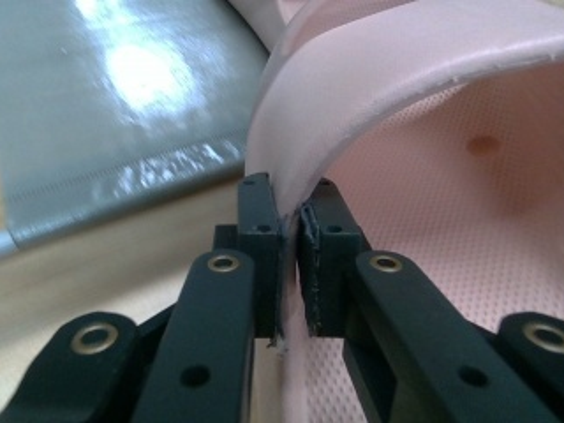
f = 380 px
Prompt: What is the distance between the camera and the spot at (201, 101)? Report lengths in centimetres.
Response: 24.4

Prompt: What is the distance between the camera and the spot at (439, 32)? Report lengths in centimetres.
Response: 9.5

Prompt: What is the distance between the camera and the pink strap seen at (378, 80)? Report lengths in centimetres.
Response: 9.2

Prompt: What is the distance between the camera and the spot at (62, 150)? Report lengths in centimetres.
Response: 20.5

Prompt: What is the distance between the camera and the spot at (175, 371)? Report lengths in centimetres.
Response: 5.1

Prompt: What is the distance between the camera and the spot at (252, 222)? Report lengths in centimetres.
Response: 8.5

